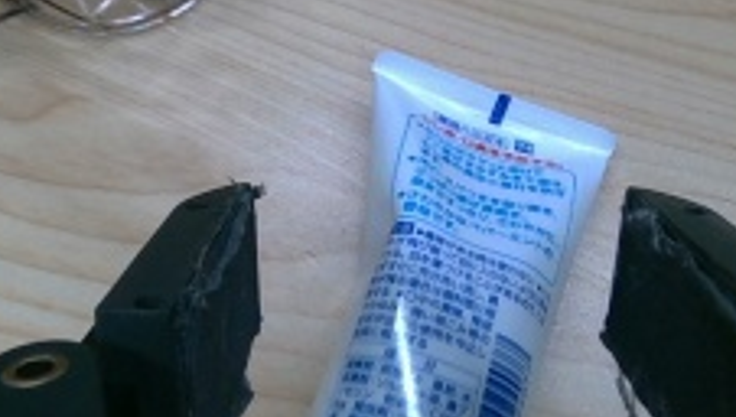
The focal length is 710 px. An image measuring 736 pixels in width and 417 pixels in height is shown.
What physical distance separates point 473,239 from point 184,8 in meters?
0.109

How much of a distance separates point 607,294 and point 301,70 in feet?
0.318

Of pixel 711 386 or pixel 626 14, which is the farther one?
pixel 626 14

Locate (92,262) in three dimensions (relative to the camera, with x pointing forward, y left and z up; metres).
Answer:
(0.169, 0.065, -0.013)

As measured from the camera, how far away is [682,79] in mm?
188

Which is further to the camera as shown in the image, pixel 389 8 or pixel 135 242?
pixel 389 8

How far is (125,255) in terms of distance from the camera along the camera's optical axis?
170 millimetres

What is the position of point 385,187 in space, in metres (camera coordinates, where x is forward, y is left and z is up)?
(0.152, -0.004, 0.005)

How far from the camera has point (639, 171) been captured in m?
0.178

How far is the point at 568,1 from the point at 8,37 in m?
0.155

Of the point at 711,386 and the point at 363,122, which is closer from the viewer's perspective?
the point at 711,386

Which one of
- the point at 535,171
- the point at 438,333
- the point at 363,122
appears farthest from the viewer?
the point at 363,122

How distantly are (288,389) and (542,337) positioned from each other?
5.7 cm

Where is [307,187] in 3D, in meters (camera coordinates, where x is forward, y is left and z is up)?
(0.177, 0.015, 0.005)

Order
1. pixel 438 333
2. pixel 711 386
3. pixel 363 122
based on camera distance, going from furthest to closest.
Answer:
pixel 363 122
pixel 438 333
pixel 711 386

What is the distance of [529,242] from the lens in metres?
0.145

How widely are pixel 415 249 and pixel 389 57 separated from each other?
57 millimetres

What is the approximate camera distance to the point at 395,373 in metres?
0.124

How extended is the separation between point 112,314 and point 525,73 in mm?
145

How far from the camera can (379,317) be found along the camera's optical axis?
131 millimetres

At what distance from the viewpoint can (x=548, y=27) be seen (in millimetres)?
195

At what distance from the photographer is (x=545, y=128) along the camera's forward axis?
0.169m

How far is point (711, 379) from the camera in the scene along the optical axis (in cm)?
7.5
